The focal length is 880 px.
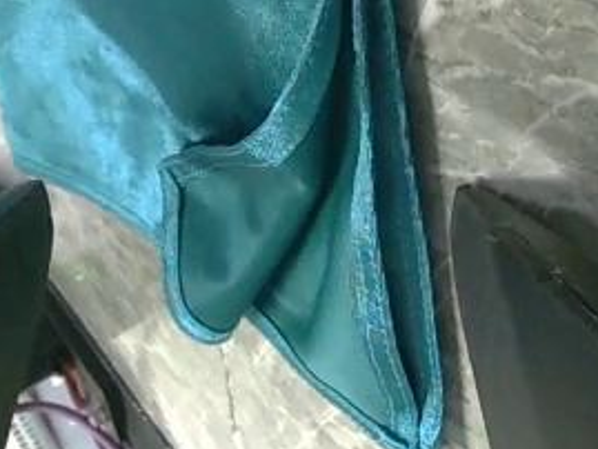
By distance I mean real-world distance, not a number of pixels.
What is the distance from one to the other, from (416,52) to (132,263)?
0.25 m

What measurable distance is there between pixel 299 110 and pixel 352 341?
0.06 m

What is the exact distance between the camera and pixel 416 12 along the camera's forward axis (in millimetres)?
138

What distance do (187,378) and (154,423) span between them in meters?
0.14

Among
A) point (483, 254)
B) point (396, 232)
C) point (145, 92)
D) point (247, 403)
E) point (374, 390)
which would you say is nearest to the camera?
point (483, 254)

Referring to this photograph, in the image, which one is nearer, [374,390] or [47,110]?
[374,390]

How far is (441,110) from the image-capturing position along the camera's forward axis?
145 mm

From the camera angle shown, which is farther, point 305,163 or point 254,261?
point 254,261

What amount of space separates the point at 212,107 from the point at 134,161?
76 millimetres

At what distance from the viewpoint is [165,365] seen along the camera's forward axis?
1.365ft

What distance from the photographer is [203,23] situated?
0.20 metres

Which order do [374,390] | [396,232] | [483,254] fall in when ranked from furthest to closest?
[374,390]
[396,232]
[483,254]

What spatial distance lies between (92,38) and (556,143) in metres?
0.18

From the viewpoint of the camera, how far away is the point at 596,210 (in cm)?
12.8

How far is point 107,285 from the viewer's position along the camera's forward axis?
0.44 meters

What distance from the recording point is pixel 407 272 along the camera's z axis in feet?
0.56

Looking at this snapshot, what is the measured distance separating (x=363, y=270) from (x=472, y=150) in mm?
39

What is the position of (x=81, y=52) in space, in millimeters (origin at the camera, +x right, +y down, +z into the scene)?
(-71, -56, 277)

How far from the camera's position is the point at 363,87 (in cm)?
14.8

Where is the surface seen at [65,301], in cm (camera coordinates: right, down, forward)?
(-15.1, 4.8, 57.3)

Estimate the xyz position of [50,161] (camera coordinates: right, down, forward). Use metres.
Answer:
(-0.101, -0.026, 0.354)

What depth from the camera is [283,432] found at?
1.014ft
